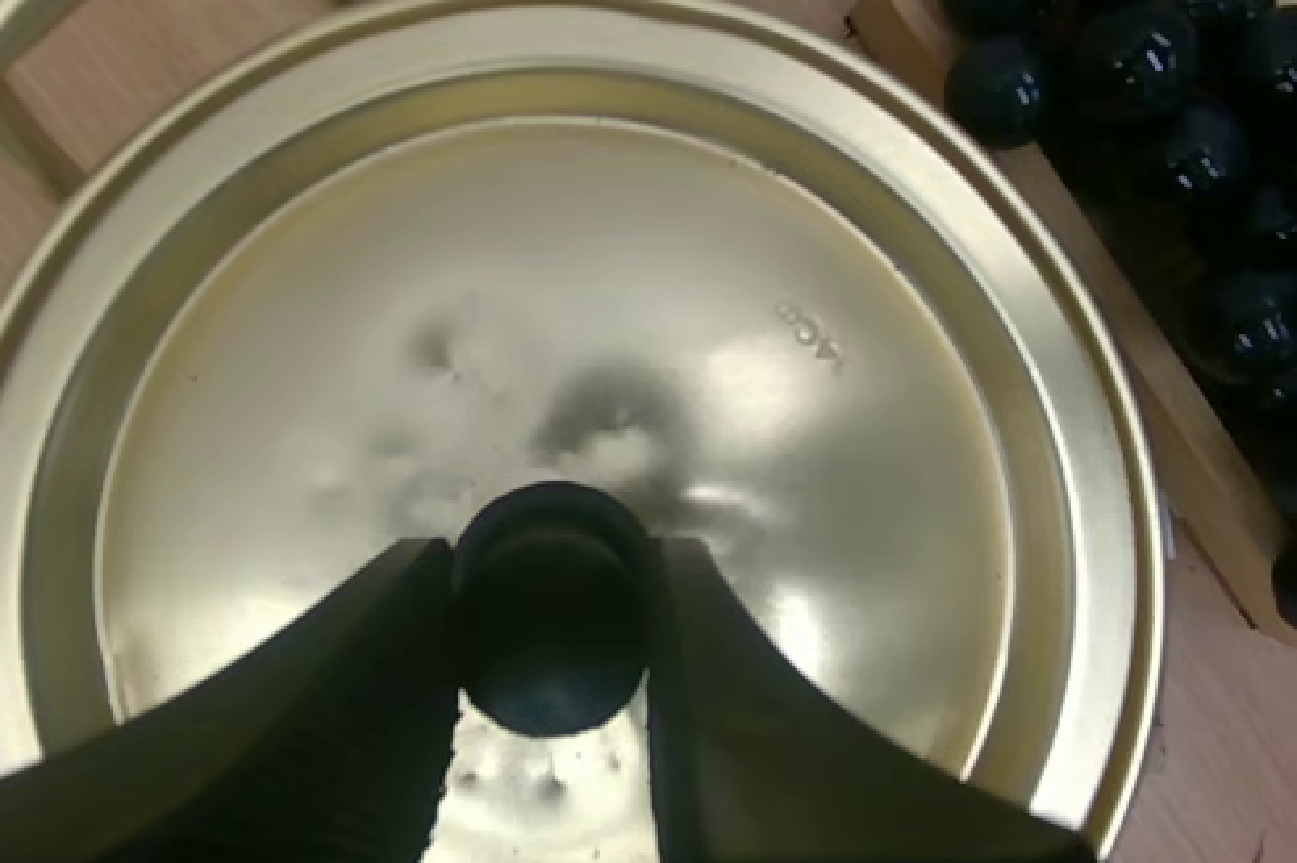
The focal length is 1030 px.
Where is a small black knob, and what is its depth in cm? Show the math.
Position in the image: (551, 614)
Endpoints: (551, 482), (551, 738)
Span in pixels = 738 - 482 = 256 px
Actual span ~ 3.1 cm
Distance from the camera = focal length * actual span / span in pixels = 1030 * 3.1 / 256 = 12.5 cm
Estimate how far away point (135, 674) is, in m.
0.146
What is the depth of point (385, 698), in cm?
9.7
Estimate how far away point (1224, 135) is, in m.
0.172
